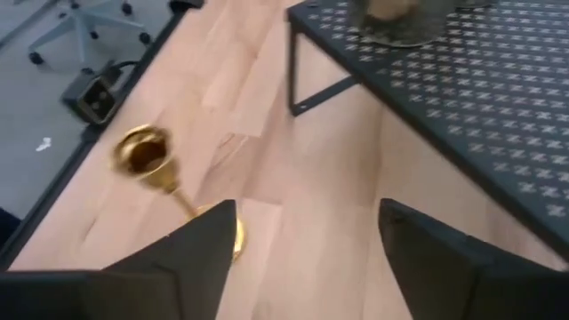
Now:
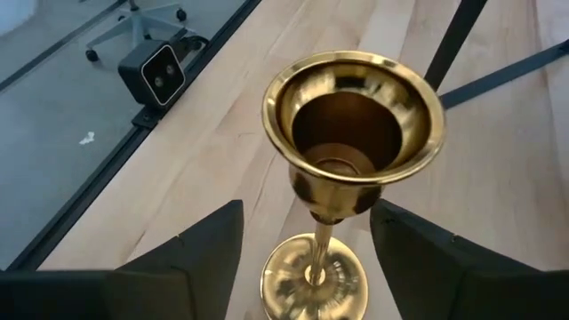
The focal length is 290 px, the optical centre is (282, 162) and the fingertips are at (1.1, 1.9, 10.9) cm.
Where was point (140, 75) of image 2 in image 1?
[78, 103]
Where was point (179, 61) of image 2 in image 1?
[111, 86]
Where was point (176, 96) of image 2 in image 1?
[112, 113]
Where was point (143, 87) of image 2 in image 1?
[83, 112]
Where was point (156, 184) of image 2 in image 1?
[103, 183]
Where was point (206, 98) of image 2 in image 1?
[137, 112]
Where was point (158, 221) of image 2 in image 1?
[108, 210]
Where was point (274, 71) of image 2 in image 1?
[192, 86]
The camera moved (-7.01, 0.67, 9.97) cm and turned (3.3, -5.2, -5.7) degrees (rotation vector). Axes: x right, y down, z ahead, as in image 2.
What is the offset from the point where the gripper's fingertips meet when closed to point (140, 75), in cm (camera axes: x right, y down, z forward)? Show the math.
Match in image 1: (78, 103)
Lens distortion: small
Without the rotation = (78, 103) rotated by (-3.3, 5.2, 5.7) degrees = (123, 106)
Shift in y = 106 − 75 = 31 px
Pixels from centre = 106 − 162 = -56 px
Depth = (focal length × move down − pixels from centre × move ahead) / shift = (290 × 0.67 − (-56) × 9.97) / 31 = (194.3 − (-558.32)) / 31 = 752.62 / 31 = 24.3 cm
Right of the camera = (x − centre x) × depth / focal length = (140 − 282) × 24.3 / 290 = -11.9 cm
Down from the camera = (y − centre y) × depth / focal length = (75 − 162) × 24.3 / 290 = -7.3 cm
From the fingertips = (right, down, depth) − fingertips = (-11.9, -7.3, 24.3) − (1.1, 1.9, 10.9) = (-13.0, -9.2, 13.4) cm
Between the fingers? no
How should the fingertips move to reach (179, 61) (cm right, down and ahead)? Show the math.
Match in image 1: (111, 86)
Lens distortion: small
Without the rotation = (111, 86) rotated by (-3.3, 5.2, 5.7) degrees = (154, 92)
Shift in y = 92 − 61 = 31 px
Pixels from centre = 92 − 162 = -70 px
Depth = (focal length × move down − pixels from centre × move ahead) / shift = (290 × 0.67 − (-70) × 9.97) / 31 = (194.3 − (-697.9)) / 31 = 892.2 / 31 = 28.8 cm
Right of the camera = (x − centre x) × depth / focal length = (179 − 282) × 28.8 / 290 = -10.2 cm
Down from the camera = (y − centre y) × depth / focal length = (61 − 162) × 28.8 / 290 = -10.0 cm
From the fingertips = (right, down, depth) − fingertips = (-10.2, -10.0, 28.8) − (1.1, 1.9, 10.9) = (-11.3, -11.9, 17.9) cm
Between the fingers? no
